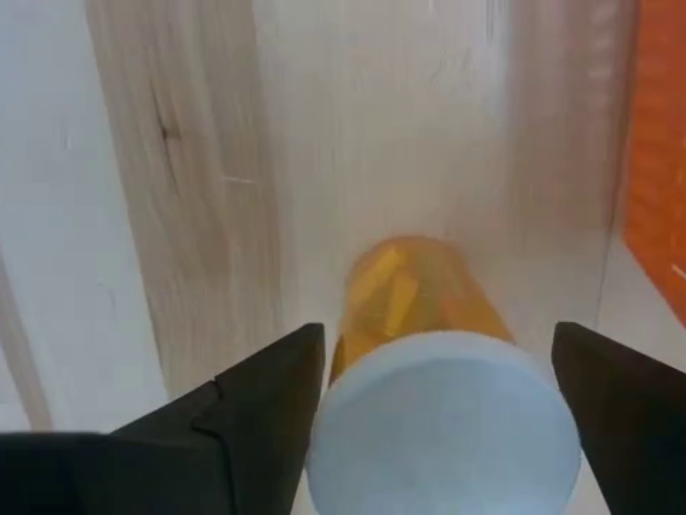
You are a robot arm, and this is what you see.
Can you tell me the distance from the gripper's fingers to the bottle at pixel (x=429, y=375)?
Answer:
Around 42 mm to the bottle at pixel (x=429, y=375).
